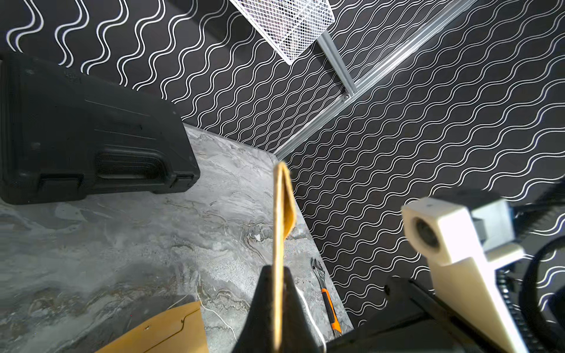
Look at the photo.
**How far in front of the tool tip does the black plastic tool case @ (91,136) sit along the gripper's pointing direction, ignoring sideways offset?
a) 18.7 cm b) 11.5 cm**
a

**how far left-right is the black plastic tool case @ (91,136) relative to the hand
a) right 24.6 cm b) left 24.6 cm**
b

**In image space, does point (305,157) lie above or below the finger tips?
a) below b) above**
b

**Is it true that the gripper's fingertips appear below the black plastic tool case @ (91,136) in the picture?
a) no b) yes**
b

